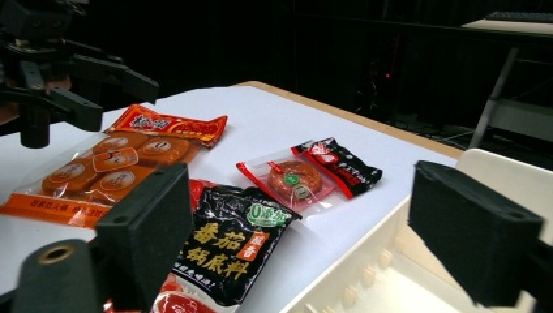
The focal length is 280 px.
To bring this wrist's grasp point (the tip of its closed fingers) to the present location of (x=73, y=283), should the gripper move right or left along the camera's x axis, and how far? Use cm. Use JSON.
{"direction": "left", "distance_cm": 4.4}

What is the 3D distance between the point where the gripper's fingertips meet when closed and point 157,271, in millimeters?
61

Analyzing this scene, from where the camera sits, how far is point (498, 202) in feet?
0.214

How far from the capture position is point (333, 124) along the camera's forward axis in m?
0.498

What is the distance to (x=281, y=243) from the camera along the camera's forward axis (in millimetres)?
272

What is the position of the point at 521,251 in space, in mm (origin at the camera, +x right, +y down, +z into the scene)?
(52, 20, 60)

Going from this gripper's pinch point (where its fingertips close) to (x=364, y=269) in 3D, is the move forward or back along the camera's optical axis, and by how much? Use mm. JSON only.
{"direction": "forward", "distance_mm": 108}

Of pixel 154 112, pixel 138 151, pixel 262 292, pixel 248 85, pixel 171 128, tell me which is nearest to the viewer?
pixel 262 292

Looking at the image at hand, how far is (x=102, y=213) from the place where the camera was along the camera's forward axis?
293mm

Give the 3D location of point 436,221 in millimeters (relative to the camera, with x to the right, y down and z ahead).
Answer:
(45, 18, 80)

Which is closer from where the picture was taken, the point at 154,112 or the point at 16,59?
the point at 16,59

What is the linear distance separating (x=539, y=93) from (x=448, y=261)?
6.299 ft

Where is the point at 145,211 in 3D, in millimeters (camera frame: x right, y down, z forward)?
(-30, 13, 66)

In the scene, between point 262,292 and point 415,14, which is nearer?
point 262,292

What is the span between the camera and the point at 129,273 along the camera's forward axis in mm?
62

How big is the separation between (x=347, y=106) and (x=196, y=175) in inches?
60.70

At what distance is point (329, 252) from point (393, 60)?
1.998 meters

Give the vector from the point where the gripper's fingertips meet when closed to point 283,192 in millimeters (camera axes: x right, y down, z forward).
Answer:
(0, 33, 200)

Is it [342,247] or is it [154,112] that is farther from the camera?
[154,112]

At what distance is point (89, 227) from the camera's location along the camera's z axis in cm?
28.8

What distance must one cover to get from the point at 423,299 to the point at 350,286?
0.063 metres

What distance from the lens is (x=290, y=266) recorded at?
0.249 m

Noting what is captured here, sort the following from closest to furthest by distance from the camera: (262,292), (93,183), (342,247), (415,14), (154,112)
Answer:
(262,292) < (342,247) < (93,183) < (154,112) < (415,14)

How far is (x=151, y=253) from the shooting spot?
0.068 metres

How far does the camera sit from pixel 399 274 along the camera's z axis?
0.239m

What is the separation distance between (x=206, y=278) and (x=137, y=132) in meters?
0.308

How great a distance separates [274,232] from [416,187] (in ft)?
0.567
